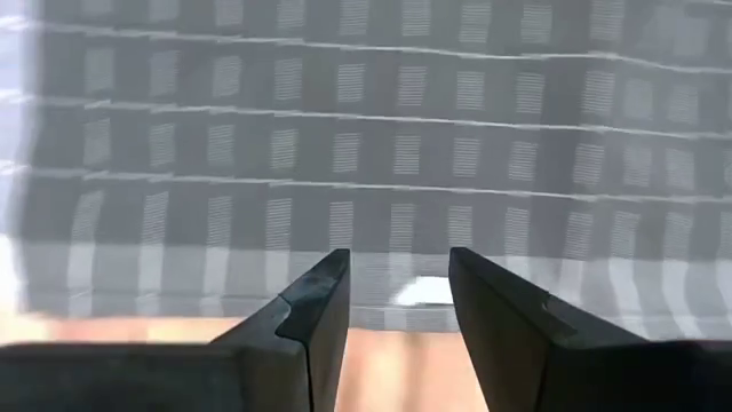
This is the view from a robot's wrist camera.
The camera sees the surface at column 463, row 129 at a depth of 194 mm.
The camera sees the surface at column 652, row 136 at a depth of 202 mm.
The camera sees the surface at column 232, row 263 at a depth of 189 mm.
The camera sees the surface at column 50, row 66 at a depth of 180 mm.
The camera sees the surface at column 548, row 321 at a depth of 64 mm.
